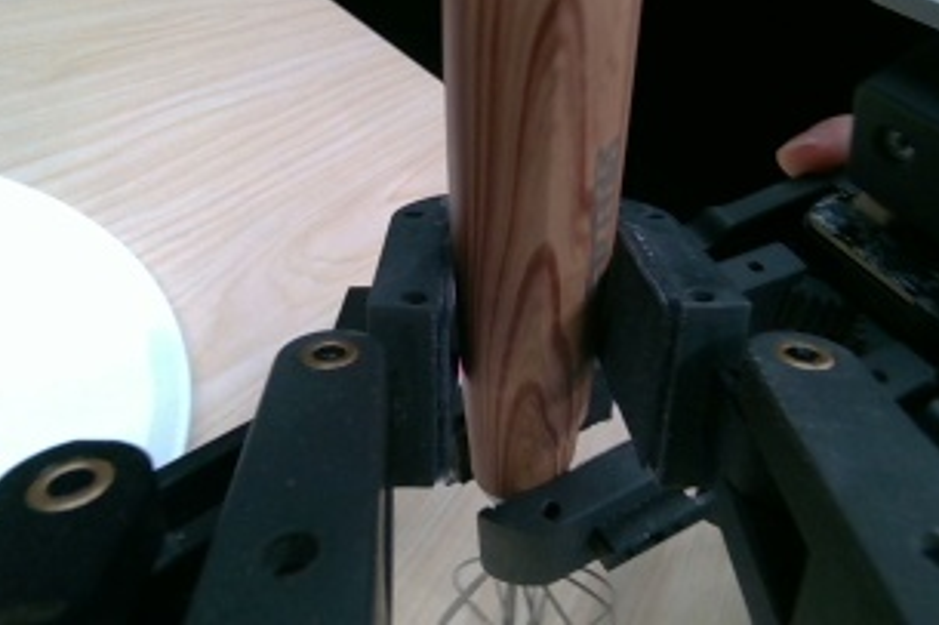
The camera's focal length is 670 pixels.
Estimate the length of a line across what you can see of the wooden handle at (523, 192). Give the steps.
True size: about 2.2 cm
Edges: (451, 192), (617, 192)
Apparent size = 617 - 451 = 166 px
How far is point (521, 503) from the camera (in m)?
0.11
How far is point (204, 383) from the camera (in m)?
0.26
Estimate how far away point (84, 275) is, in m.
0.25
